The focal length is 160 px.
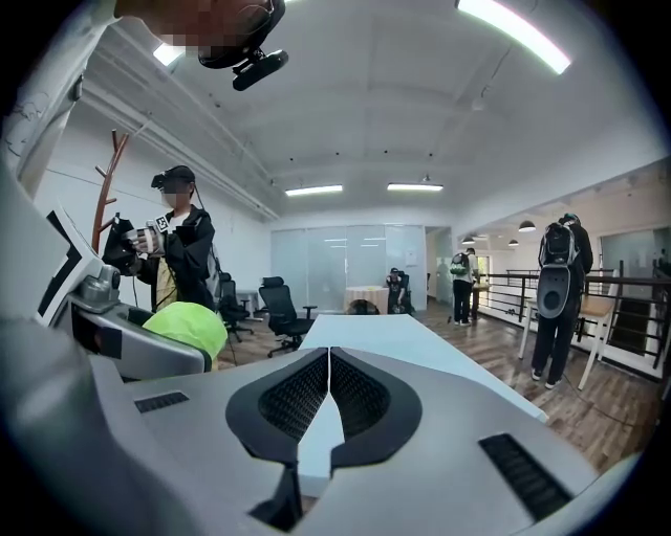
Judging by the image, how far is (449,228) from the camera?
396.7cm

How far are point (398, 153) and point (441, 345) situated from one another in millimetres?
3775

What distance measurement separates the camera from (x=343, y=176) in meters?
3.614

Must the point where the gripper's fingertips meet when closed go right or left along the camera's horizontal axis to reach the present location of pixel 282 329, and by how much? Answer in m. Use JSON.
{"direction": "left", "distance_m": 0.618}

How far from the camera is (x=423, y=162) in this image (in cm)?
297.4

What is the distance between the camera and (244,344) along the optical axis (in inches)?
82.00

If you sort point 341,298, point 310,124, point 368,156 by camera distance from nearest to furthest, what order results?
point 310,124 → point 368,156 → point 341,298

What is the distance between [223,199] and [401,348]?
12.189ft

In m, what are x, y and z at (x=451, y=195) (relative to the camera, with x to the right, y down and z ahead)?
(3.417, -2.127, 3.784)

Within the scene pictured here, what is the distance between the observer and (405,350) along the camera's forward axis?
2.301 feet

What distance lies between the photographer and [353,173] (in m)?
3.487

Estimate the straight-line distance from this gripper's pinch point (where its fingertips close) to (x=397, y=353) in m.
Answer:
0.743

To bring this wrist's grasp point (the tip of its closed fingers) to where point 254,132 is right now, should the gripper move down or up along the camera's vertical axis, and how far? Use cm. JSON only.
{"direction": "up", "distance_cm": 250.7}

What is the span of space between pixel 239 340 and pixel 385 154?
4565 mm

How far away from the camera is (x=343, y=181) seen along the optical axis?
380.7 centimetres

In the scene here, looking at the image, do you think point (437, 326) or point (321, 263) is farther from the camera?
point (321, 263)

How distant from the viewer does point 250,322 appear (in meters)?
3.029

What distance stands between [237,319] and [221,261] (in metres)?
1.258

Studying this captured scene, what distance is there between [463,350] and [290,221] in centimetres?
459.6

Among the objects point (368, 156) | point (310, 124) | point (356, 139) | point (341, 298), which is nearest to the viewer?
point (310, 124)

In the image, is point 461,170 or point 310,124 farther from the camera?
point 461,170

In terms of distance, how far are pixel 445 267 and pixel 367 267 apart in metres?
2.402

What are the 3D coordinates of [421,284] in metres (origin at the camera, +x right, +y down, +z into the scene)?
(2.322, 0.441, 3.887)

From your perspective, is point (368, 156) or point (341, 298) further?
point (341, 298)

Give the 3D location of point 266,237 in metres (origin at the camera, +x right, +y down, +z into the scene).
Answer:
(-1.874, -0.847, 4.141)

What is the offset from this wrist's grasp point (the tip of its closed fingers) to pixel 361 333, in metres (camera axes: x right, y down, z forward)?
(0.176, 0.367, 0.851)

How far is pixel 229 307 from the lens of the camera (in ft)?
7.595
